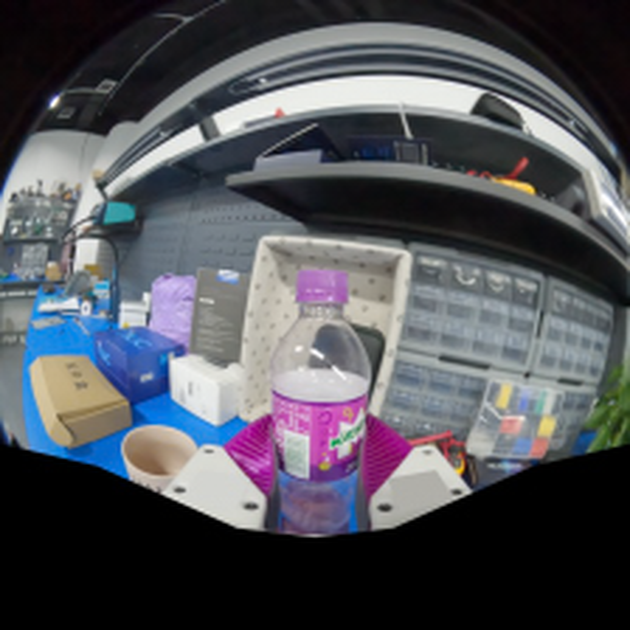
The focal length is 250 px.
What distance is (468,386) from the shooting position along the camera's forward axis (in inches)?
14.07

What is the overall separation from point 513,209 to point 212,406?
22.69 inches

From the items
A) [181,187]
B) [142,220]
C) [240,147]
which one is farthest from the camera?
[142,220]

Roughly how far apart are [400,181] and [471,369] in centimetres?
32.1

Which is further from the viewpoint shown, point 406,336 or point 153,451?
point 406,336

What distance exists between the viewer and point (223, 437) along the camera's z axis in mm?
367

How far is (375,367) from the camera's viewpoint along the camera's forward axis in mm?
332

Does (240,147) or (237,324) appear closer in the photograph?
(237,324)

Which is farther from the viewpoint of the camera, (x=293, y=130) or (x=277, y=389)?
(x=293, y=130)

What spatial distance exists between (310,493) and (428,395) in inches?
13.51

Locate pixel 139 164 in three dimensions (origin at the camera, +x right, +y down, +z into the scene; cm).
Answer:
(-117.7, -99.7, 105.7)

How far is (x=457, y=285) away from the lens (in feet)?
1.181

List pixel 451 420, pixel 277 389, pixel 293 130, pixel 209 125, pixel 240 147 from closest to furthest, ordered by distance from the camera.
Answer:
pixel 277 389, pixel 451 420, pixel 293 130, pixel 240 147, pixel 209 125

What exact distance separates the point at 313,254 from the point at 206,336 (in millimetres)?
280

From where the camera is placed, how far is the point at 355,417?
0.111 m

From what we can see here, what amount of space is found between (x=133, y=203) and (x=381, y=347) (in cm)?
151.6

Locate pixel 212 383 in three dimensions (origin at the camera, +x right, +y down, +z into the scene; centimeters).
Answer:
(-17.9, 12.0, 38.8)

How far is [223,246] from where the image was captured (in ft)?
2.588

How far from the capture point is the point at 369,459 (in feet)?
0.314

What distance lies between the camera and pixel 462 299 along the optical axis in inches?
14.10

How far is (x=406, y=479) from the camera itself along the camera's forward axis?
0.073 meters

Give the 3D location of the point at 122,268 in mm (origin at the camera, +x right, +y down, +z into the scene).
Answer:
(-1288, -304, 1233)

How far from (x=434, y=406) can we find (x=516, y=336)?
196mm
